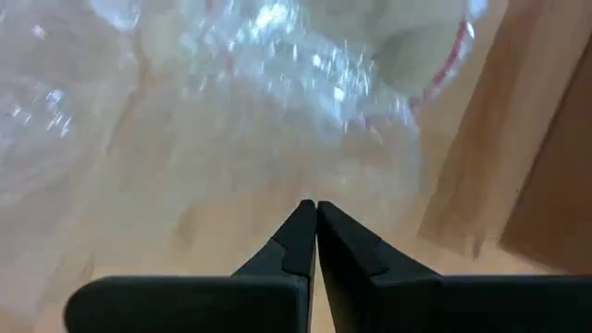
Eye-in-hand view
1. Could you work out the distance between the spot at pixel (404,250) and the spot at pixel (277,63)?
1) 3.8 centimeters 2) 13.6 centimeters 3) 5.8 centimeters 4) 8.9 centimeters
2
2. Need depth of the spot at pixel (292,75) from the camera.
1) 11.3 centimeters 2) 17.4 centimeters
2
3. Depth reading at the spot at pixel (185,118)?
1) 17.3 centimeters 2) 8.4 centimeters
1
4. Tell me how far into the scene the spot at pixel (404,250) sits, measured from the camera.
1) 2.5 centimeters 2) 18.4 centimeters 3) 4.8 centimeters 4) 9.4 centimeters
2
